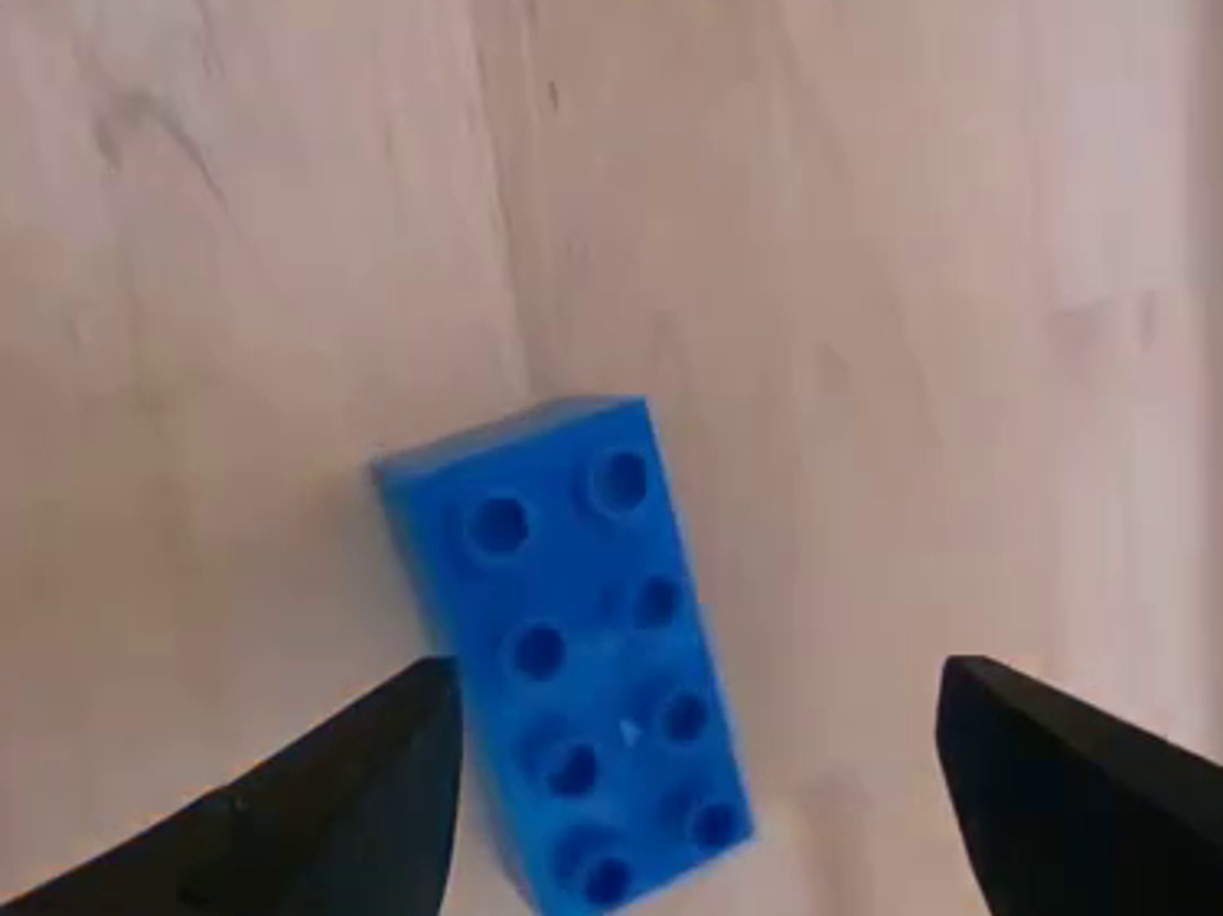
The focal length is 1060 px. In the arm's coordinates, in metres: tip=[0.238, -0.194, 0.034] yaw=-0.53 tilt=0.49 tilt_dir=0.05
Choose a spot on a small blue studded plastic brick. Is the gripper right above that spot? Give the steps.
Small blue studded plastic brick: pixel (533, 506)
Spot straight below the gripper: (614, 651)
Offset right in the image ≈ -0.011 m
Offset up in the image ≈ 0.018 m
Image right, in the arm's axes = (cos(yaw), sin(yaw)) = (cos(-0.53), sin(-0.53)) = (0.863, -0.506)
Image up, in the arm's axes = (-sin(yaw), cos(yaw)) = (0.506, 0.863)
Move = offset right × image right + offset up × image up = -0.011 × (0.863, -0.506) + 0.018 × (0.506, 0.863) = (0.000, 0.021) m
Target = tip + move = (0.238, -0.194) + (0.000, 0.021) = (0.238, -0.173) m
Distance to move = √(0.000² + 0.021²) = 0.021 m
Lined up (within 0.02 m)? 0.021 ≥ 0.02, so no
